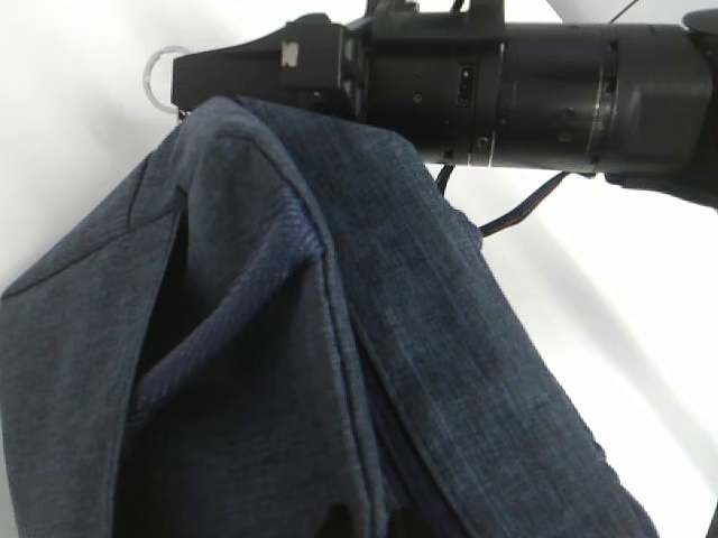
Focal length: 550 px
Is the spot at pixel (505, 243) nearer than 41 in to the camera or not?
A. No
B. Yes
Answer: B
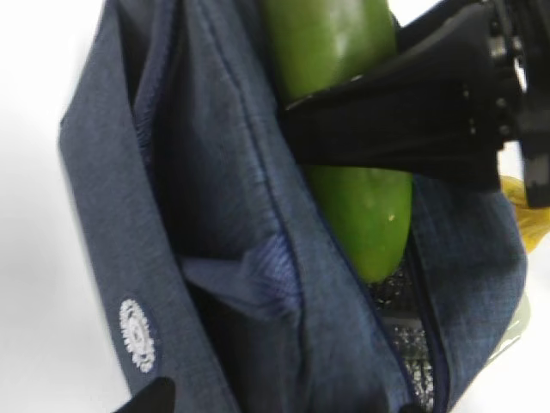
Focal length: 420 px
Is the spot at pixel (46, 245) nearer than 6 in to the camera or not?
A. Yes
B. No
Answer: B
